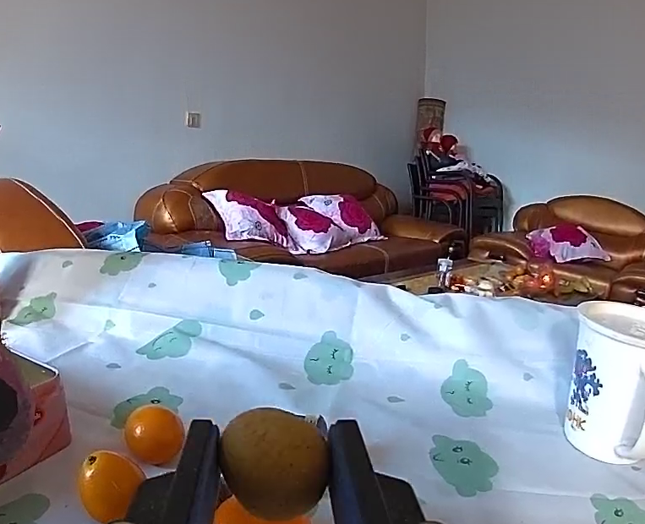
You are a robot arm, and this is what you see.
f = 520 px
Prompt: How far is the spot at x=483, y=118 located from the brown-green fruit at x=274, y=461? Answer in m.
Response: Approximately 4.66m.

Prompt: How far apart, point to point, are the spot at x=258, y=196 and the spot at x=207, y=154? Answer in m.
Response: Approximately 0.45m.

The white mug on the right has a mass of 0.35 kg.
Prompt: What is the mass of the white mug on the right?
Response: The mass of the white mug is 0.35 kg.

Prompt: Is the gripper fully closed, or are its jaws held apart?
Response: The jaws are held apart, with a round object between them.

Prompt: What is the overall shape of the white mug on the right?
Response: The mug is roughly cylindrical, with a handle on its side.

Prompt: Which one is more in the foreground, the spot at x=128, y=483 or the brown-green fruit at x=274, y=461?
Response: The brown-green fruit at x=274, y=461.

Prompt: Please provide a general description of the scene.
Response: The photo shows a living room viewed across a surface covered with a patterned cloth, on which there are small orange fruits and a white mug. Brown sofas with floral cushions stand in the background against plain walls, along with a stack of chairs in the corner.

